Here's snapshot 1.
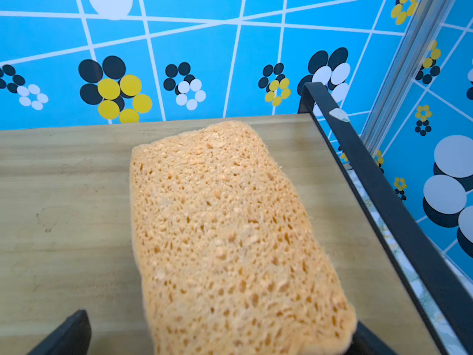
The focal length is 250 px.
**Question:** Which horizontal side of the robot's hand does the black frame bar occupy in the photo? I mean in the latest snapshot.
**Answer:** right

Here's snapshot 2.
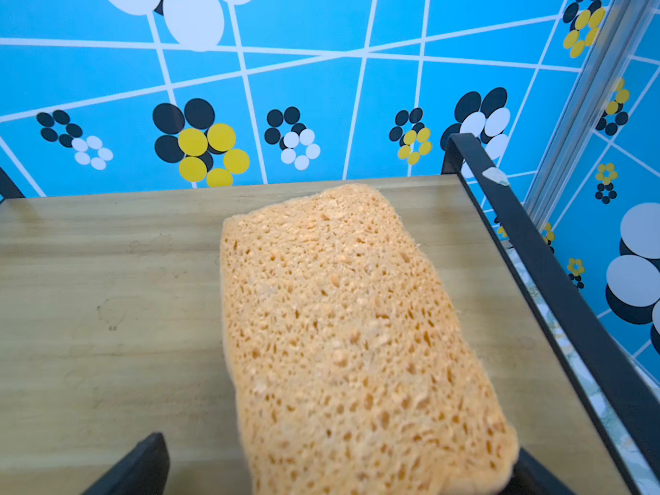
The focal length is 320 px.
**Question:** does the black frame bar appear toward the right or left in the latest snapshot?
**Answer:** right

